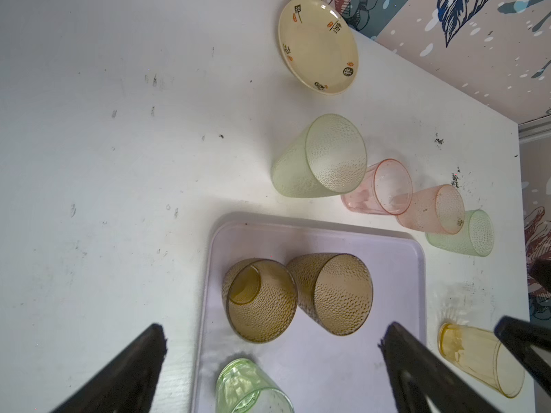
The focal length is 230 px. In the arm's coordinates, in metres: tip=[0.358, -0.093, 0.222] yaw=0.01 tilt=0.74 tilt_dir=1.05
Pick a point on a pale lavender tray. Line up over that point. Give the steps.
Pale lavender tray: pixel (328, 370)
Spot straight below the gripper: (201, 272)
Error right in the picture ~ 0.181 m
Error up in the picture ~ -0.138 m
Picture right, in the arm's axes = (cos(yaw), sin(yaw)) = (cos(0.01), sin(0.01)) = (1.000, 0.010)
Picture up, in the arm's axes = (-sin(yaw), cos(yaw)) = (-0.010, 1.000)
Move = error right * picture right + error up * picture up = 0.181 * (1.000, 0.010) + (-0.138) * (-0.010, 1.000) = (0.182, -0.136) m
Target = tip + move = (0.358, -0.093) + (0.182, -0.136) = (0.540, -0.229) m
Length of the move = sqrt(0.182**2 + (-0.136)**2) = 0.227 m
Lined up before moving (within 0.02 m)? 0.227 >= 0.02, so no
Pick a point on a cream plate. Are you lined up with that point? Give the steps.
Cream plate: pixel (317, 42)
Spot straight below the gripper: (201, 272)
Error right in the picture ~ 0.168 m
Error up in the picture ~ 0.342 m
Picture right, in the arm's axes = (cos(yaw), sin(yaw)) = (cos(0.01), sin(0.01)) = (1.000, 0.010)
Picture up, in the arm's axes = (-sin(yaw), cos(yaw)) = (-0.010, 1.000)
Move = error right * picture right + error up * picture up = 0.168 * (1.000, 0.010) + 0.342 * (-0.010, 1.000) = (0.165, 0.344) m
Target = tip + move = (0.358, -0.093) + (0.165, 0.344) = (0.523, 0.251) m
Length of the move = sqrt(0.165**2 + 0.344**2) = 0.382 m
Lined up (within 0.02 m)? 0.382 >= 0.02, so no
